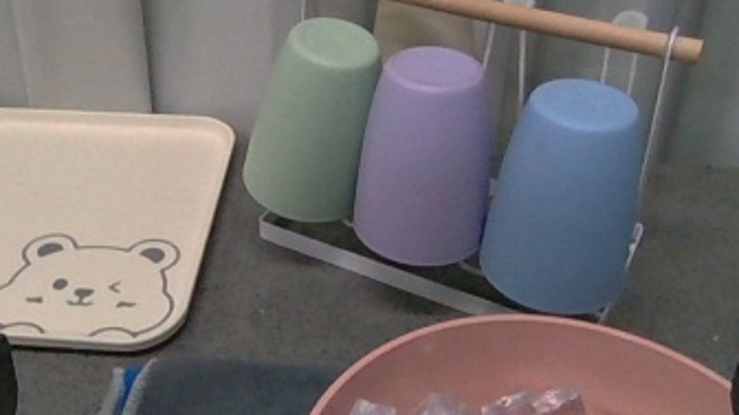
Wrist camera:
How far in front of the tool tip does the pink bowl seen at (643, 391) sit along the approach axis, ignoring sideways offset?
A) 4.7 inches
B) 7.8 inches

B

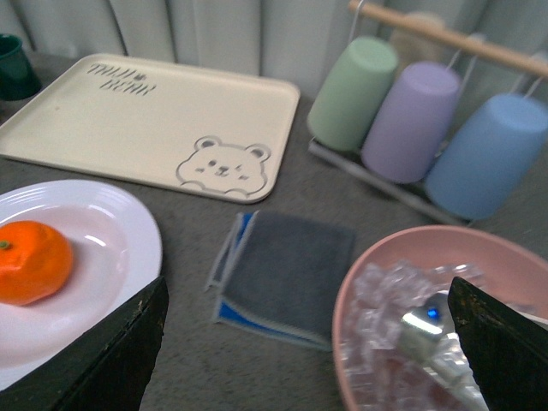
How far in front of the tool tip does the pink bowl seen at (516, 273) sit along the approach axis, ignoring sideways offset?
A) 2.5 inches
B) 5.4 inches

B

